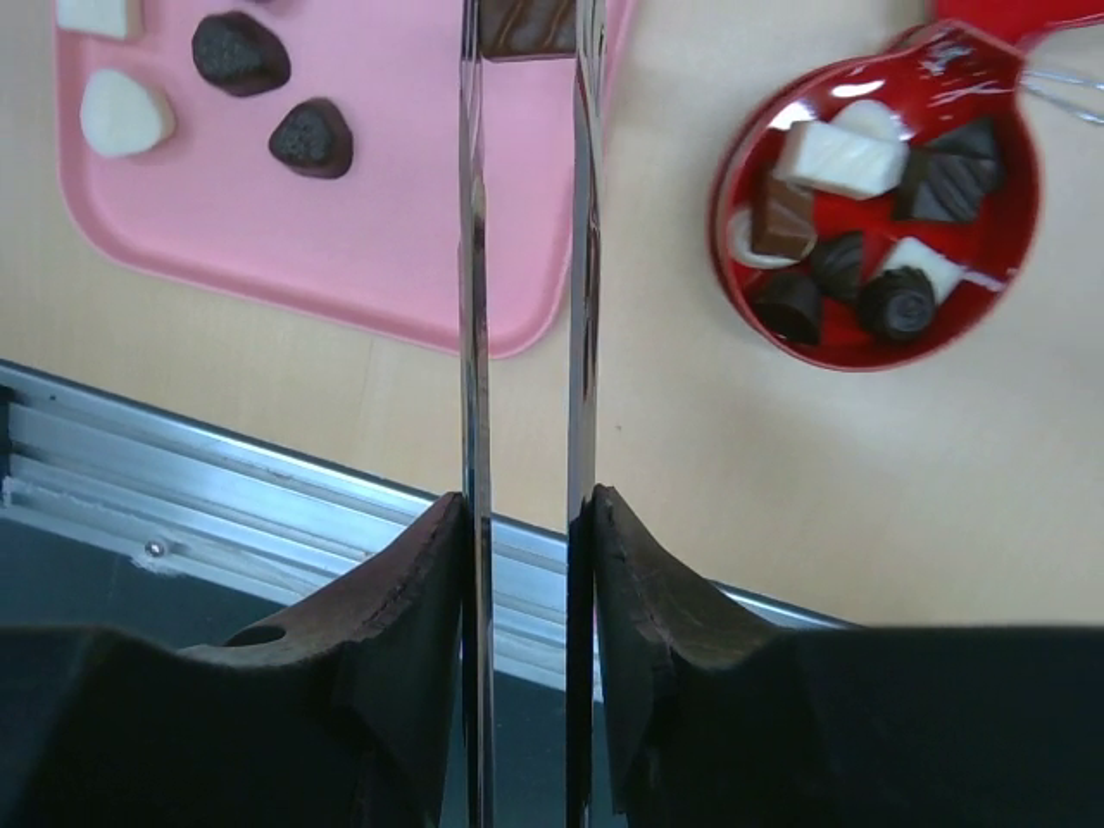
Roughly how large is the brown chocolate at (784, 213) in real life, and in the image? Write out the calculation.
True span ≈ 2.6 cm
Opposite edges: (782, 255), (786, 181)
Span in pixels = sqrt((786 - 782)^2 + (255 - 181)^2) = 74 px
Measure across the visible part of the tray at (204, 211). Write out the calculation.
True span ≈ 17.0 cm
Opposite edges: (59, 170), (456, 175)
Span in pixels = sqrt((456 - 59)^2 + (175 - 170)^2) = 397 px
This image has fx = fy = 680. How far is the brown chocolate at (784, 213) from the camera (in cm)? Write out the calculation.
Distance from the camera = focal length * true span / span in pixels = 680 * 2.6 / 74 = 23.9 cm
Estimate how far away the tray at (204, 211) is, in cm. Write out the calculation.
Distance from the camera = focal length * true span / span in pixels = 680 * 17.0 / 397 = 29.1 cm
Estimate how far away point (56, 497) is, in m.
0.36
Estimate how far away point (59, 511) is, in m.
0.36
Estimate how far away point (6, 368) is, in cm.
33.4
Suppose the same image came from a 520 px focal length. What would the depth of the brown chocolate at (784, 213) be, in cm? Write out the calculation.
Distance from the camera = focal length * true span / span in pixels = 520 * 2.6 / 74 = 18.3 cm
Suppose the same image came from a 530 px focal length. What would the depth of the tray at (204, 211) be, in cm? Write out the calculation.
Distance from the camera = focal length * true span / span in pixels = 530 * 17.0 / 397 = 22.7 cm
